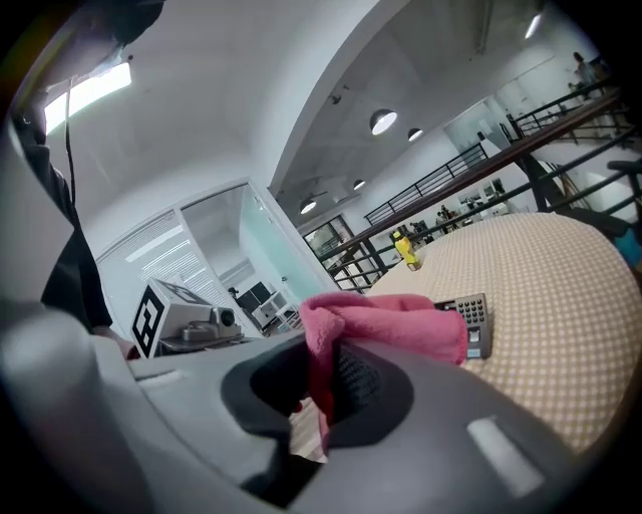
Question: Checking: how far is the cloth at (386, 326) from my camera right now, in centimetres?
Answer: 9.5 cm

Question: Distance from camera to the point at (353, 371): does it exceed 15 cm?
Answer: Nope

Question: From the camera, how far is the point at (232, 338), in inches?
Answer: 5.3 in

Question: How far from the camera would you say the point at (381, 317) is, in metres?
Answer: 0.099 m

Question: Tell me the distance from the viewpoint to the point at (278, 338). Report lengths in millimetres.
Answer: 86 mm

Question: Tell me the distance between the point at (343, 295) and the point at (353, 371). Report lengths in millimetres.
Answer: 52 mm

